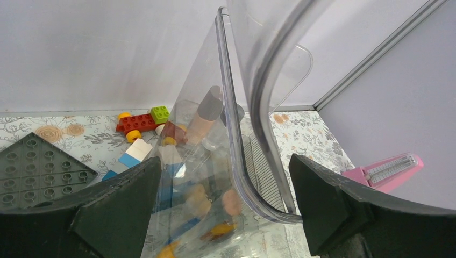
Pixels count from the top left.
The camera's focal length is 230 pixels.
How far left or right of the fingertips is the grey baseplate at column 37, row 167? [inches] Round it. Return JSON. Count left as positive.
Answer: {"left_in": 12}
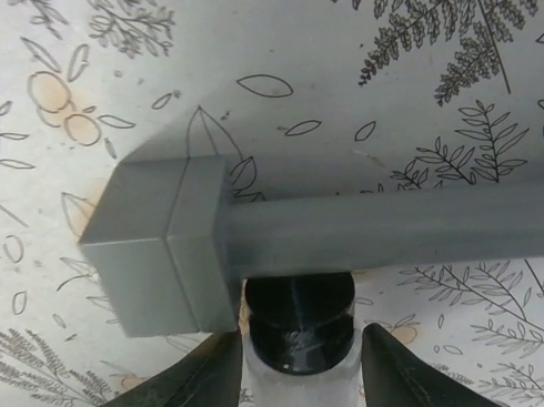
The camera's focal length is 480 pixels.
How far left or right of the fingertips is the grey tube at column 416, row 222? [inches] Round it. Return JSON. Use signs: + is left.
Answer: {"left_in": -1}
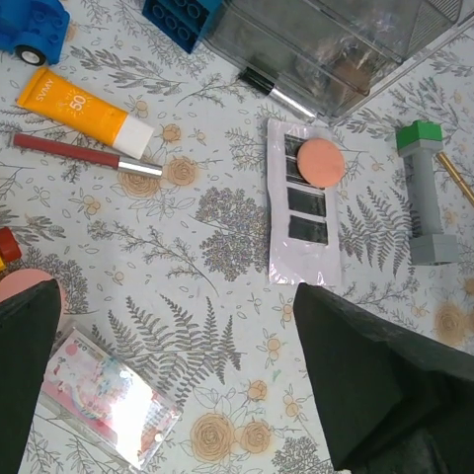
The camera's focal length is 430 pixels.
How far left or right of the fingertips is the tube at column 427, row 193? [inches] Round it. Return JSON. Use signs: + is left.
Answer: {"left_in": -10}
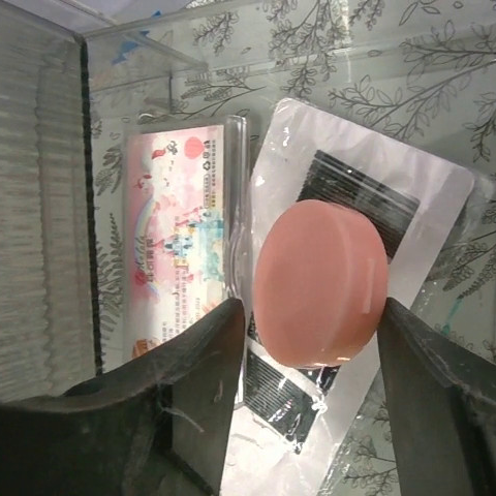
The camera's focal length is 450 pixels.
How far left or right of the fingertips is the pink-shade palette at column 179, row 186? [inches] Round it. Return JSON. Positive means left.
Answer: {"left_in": 2}
